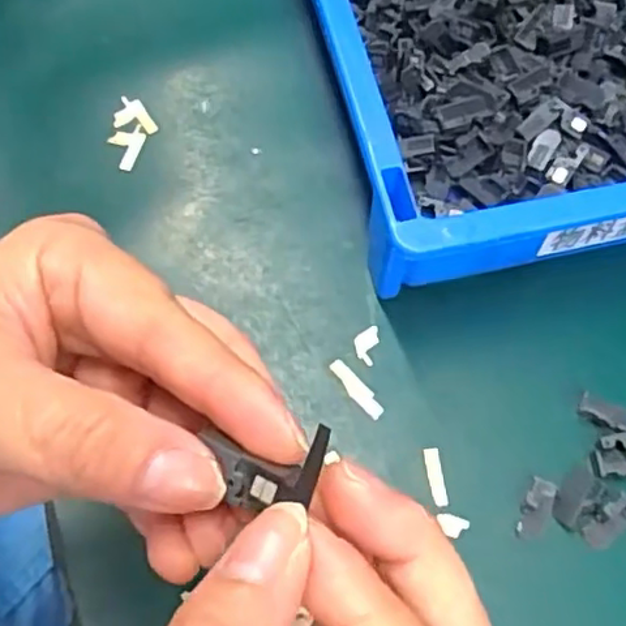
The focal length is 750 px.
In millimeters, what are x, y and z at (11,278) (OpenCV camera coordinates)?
(-66, -8, 170)

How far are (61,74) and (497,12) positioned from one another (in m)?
0.22

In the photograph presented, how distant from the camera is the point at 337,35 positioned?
30.5cm

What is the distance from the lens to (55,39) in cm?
39.9

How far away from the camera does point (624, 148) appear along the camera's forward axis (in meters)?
0.33

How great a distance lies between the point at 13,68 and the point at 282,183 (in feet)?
0.52

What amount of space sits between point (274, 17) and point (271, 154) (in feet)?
0.30

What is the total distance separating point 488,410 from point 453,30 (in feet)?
0.58

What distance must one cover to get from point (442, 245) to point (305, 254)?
0.10 m

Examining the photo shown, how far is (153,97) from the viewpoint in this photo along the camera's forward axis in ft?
1.25

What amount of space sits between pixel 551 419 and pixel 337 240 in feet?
0.40

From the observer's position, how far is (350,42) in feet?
0.98

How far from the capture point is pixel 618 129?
334 millimetres

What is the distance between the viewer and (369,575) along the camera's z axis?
14.6 cm

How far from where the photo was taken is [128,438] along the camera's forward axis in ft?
0.49

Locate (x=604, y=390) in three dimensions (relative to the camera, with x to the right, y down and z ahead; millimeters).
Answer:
(119, 30, 303)

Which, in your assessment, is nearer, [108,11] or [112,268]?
[112,268]

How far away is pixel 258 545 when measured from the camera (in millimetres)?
141

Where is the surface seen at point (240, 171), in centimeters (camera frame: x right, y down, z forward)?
(-3.5, -7.1, 36.8)
